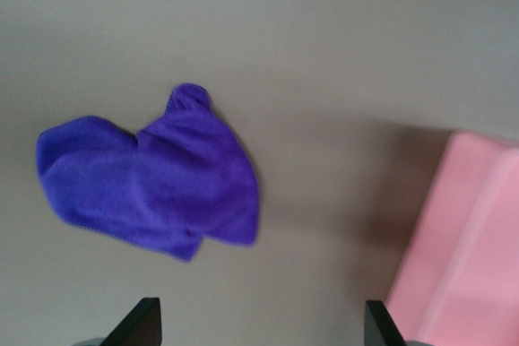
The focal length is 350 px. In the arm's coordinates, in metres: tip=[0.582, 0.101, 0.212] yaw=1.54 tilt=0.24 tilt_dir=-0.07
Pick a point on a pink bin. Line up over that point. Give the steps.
Pink bin: at (482, 291)
Spot straight below the gripper: (278, 168)
Error right in the picture ≈ 0.243 m
Error up in the picture ≈ -0.162 m
Picture right, in the arm's axes = (cos(yaw), sin(yaw)) = (cos(1.54), sin(1.54)) = (0.031, 1.000)
Picture up, in the arm's axes = (-sin(yaw), cos(yaw)) = (-1.000, 0.031)
Move = error right × picture right + error up × picture up = 0.243 × (0.031, 1.000) + (-0.162) × (-1.000, 0.031) = (0.170, 0.238) m
Goal = tip + move = (0.582, 0.101) + (0.170, 0.238) = (0.752, 0.339) m
Length of the move = √(0.170² + 0.238²) = 0.292 m
Already lined up (within 0.02 m)? 0.292 ≥ 0.02, so no
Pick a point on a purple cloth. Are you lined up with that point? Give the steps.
Purple cloth: at (160, 188)
Spot straight below the gripper: (278, 168)
Error right in the picture ≈ -0.111 m
Error up in the picture ≈ -0.007 m
Picture right, in the arm's axes = (cos(yaw), sin(yaw)) = (cos(1.54), sin(1.54)) = (0.031, 1.000)
Picture up, in the arm's axes = (-sin(yaw), cos(yaw)) = (-1.000, 0.031)
Move = error right × picture right + error up × picture up = -0.111 × (0.031, 1.000) + (-0.007) × (-1.000, 0.031) = (0.004, -0.111) m
Goal = tip + move = (0.582, 0.101) + (0.004, -0.111) = (0.586, -0.010) m
Length of the move = √(0.004² + (-0.111)²) = 0.111 m
Lined up (within 0.02 m)? 0.111 ≥ 0.02, so no
